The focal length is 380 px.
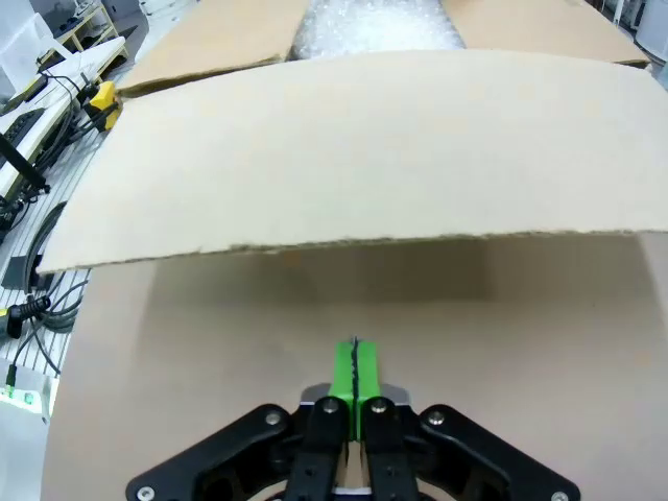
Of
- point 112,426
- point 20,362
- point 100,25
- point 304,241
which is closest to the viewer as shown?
point 304,241

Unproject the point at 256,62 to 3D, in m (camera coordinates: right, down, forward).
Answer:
(-0.045, -0.113, 0.189)

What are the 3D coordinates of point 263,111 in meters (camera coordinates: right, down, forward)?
(-0.033, -0.068, 0.160)

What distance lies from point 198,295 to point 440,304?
15.7 cm

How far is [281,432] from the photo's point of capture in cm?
9.4

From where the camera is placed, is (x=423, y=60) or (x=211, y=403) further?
(x=211, y=403)

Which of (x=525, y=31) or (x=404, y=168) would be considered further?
(x=525, y=31)

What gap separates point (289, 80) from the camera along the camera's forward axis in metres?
0.170

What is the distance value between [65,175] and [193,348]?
644mm

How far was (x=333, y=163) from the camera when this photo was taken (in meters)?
0.134

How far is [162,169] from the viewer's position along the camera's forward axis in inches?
5.97

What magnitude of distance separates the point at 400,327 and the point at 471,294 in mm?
47

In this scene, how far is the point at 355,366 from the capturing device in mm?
128

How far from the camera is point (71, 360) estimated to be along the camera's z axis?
228 millimetres

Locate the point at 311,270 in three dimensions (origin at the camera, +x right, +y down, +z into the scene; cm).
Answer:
(-1.5, 0.7, 23.6)

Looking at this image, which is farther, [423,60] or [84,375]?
[84,375]

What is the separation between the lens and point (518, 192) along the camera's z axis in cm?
11.3

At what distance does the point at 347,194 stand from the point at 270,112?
0.213 feet

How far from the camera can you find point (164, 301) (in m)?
0.242

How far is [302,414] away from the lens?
0.345 ft

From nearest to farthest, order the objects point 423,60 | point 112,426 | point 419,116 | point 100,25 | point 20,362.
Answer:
point 419,116, point 423,60, point 112,426, point 20,362, point 100,25

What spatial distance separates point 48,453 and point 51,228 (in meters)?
0.448

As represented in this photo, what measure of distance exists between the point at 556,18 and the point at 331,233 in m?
0.239
